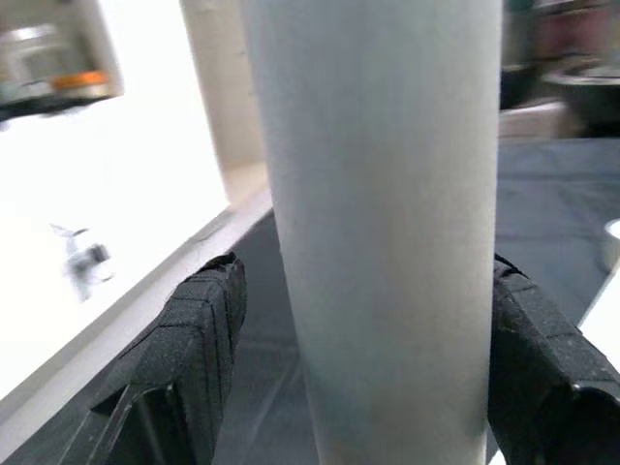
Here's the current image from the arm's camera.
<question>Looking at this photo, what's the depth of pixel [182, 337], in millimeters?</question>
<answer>It's 67 millimeters away.</answer>
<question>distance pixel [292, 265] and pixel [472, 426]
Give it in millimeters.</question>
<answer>It comes to 44 millimeters.</answer>
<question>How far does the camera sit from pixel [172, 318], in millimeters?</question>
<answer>About 72 millimeters from the camera.</answer>
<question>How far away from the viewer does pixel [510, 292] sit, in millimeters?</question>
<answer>Maybe 74 millimeters.</answer>
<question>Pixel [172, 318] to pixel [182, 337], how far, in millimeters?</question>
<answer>Close to 6 millimeters.</answer>
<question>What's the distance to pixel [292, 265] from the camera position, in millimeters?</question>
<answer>67 millimeters.</answer>
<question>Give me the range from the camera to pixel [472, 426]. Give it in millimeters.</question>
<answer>The camera is 69 millimeters from pixel [472, 426].</answer>
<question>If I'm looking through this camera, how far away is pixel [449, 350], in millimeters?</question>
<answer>The camera is 61 millimeters from pixel [449, 350].</answer>
